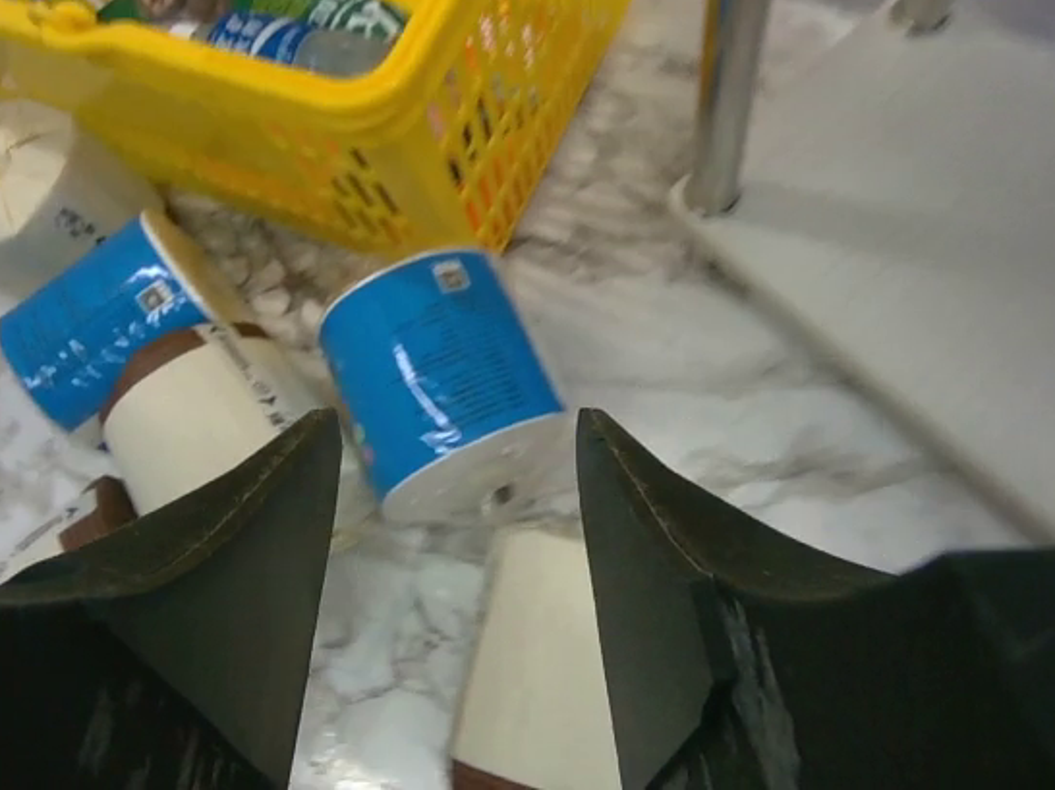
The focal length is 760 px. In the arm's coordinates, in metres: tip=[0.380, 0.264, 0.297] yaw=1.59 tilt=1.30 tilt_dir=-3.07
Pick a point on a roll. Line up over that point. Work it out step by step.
Roll: at (14, 192)
Where the gripper would land: (564, 557)
Offset right in the picture ≈ -0.306 m
Offset up in the picture ≈ 0.214 m
Picture right, in the arm's axes = (cos(yaw), sin(yaw)) = (cos(1.59), sin(1.59)) = (-0.019, 1.000)
Picture up, in the arm's axes = (-sin(yaw), cos(yaw)) = (-1.000, -0.019)
Move = offset right * picture right + offset up * picture up = -0.306 * (-0.019, 1.000) + 0.214 * (-1.000, -0.019) = (-0.208, -0.310) m
Goal = tip + move = (0.380, 0.264) + (-0.208, -0.310) = (0.172, -0.046) m
Distance to move = sqrt((-0.208)^2 + (-0.310)^2) = 0.373 m
Lined up to begin with (within 0.02 m)? 0.373 >= 0.02, so no
